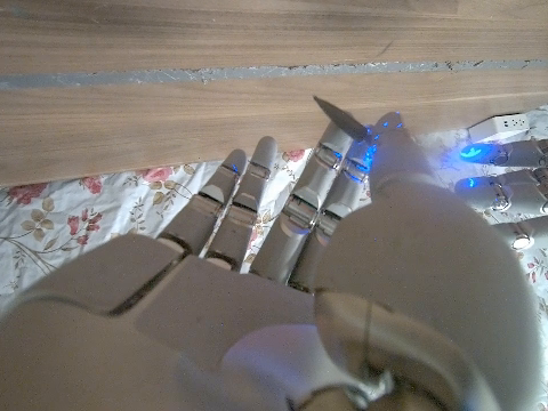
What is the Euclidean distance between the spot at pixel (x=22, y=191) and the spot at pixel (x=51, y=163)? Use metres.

0.13

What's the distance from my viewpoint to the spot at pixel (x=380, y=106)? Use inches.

18

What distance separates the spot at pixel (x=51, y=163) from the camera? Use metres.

0.38

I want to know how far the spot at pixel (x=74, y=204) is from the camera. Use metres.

0.46

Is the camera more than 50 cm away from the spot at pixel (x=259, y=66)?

No.

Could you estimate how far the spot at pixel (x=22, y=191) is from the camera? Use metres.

0.45

